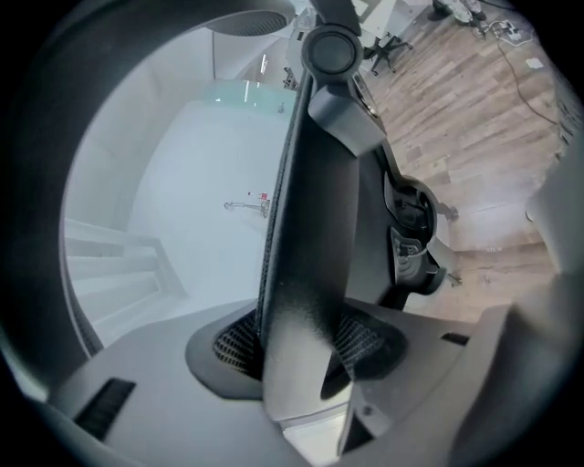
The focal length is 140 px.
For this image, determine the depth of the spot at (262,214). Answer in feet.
4.6

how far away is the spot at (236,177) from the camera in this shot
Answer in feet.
4.5

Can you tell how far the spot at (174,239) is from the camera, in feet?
3.7

